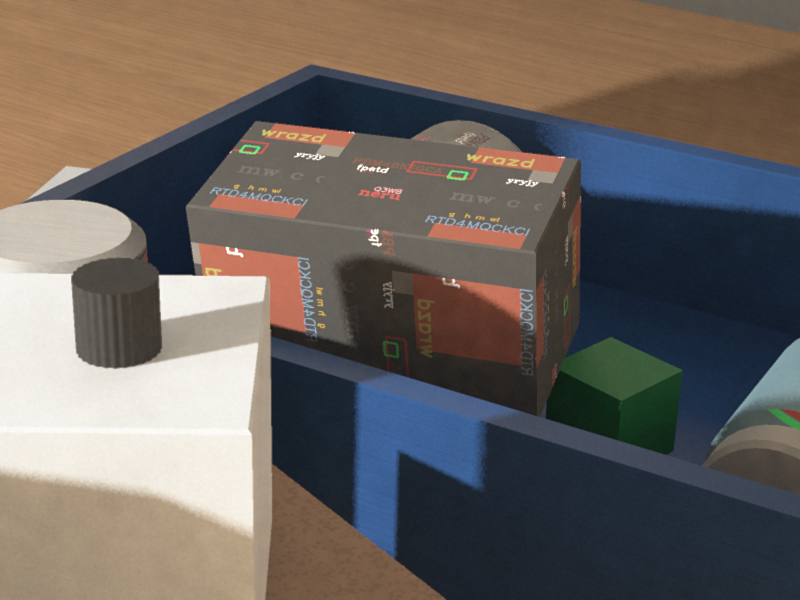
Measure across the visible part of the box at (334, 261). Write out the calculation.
Physical span: about 14.3 cm
Edge pixels: (191, 244), (579, 290)
Span in pixels = sqrt((579 - 191)^2 + (290 - 244)^2) = 391 px
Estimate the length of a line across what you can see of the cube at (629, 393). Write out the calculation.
Physical span: about 4.7 cm
Edge pixels: (559, 372), (678, 408)
Span in pixels = sqrt((678 - 559)^2 + (408 - 372)^2) = 124 px
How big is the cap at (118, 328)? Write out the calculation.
Physical span: about 2.5 cm
Edge pixels: (113, 258), (121, 367)
Span in pixels = sqrt((121 - 113)^2 + (367 - 258)^2) = 109 px
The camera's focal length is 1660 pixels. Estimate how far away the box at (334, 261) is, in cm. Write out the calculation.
Distance from the camera = focal length * physical span / span in pixels = 1660 * 14.3 / 391 = 60.7 cm
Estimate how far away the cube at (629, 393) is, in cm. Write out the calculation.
Distance from the camera = focal length * physical span / span in pixels = 1660 * 4.7 / 124 = 62.9 cm
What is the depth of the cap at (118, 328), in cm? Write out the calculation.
Distance from the camera = focal length * physical span / span in pixels = 1660 * 2.5 / 109 = 38.1 cm
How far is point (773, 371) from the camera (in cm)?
58.1
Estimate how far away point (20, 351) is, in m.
0.370
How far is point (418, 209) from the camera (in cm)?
56.7
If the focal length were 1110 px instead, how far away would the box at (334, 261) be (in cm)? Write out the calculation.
Distance from the camera = focal length * physical span / span in pixels = 1110 * 14.3 / 391 = 40.6 cm
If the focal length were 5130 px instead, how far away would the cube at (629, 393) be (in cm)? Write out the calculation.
Distance from the camera = focal length * physical span / span in pixels = 5130 * 4.7 / 124 = 194.4 cm
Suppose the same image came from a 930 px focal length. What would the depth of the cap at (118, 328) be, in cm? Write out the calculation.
Distance from the camera = focal length * physical span / span in pixels = 930 * 2.5 / 109 = 21.3 cm
